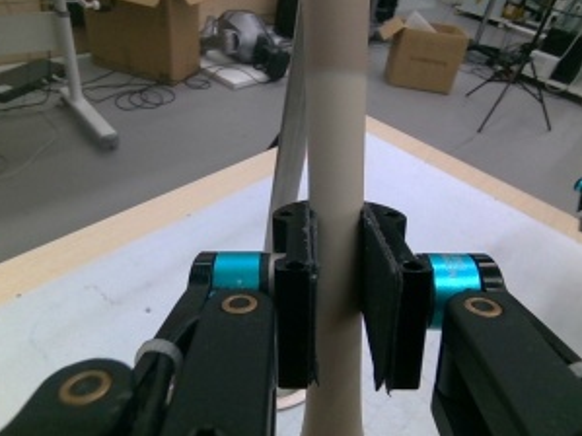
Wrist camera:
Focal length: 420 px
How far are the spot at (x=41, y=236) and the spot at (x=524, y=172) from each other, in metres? About 2.16 m, straight-line.
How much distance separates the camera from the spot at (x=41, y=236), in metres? The spot at (x=41, y=236) sits about 1.34 m away.
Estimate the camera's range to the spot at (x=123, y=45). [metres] Roughly 2.25 m from the viewpoint.
